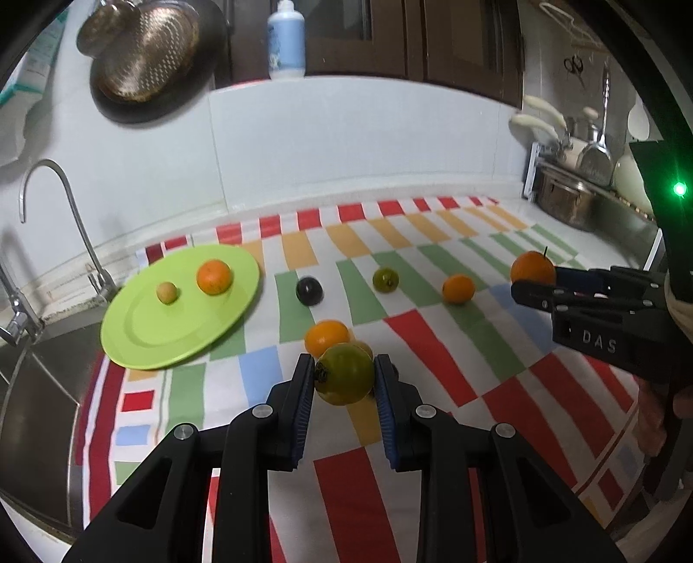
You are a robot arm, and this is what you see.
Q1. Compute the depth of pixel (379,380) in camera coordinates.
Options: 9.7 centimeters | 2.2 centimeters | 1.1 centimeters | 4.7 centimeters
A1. 9.7 centimeters

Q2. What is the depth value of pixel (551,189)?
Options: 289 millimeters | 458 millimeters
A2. 458 millimeters

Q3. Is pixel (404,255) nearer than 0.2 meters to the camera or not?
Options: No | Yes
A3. No

